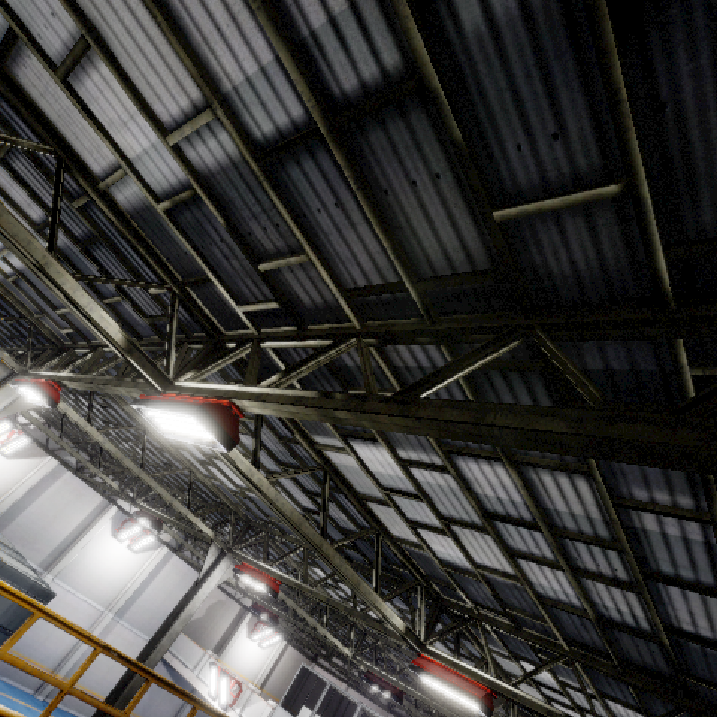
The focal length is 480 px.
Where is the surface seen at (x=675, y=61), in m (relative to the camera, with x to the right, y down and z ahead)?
(1.50, -1.40, 2.05)

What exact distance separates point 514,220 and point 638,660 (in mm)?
7812

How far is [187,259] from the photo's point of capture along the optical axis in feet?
19.9

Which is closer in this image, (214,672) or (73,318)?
(73,318)

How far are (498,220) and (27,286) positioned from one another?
1096 cm

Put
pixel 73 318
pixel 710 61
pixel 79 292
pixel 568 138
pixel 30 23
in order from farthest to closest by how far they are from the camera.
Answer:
pixel 73 318, pixel 79 292, pixel 30 23, pixel 568 138, pixel 710 61

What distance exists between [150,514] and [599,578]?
700 inches

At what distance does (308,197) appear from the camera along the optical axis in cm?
411

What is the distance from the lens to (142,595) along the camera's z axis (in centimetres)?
2898

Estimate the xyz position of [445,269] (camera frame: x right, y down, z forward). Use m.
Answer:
(0.72, -0.73, 3.80)

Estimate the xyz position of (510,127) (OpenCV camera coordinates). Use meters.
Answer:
(0.91, -1.38, 2.71)

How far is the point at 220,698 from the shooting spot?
2445 cm

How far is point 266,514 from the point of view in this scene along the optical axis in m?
14.3

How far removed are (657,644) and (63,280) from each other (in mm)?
8846

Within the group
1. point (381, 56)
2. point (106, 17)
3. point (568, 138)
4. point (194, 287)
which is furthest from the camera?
point (194, 287)

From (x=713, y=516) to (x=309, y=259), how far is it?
14.1 feet

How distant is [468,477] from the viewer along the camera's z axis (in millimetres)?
6113

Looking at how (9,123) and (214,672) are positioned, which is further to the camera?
(214,672)

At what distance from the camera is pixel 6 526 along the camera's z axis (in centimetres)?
2474

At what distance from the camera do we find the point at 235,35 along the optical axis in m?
3.35

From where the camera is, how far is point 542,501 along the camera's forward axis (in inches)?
218

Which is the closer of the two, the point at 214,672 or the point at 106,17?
the point at 106,17

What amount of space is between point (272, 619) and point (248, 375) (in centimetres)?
2067
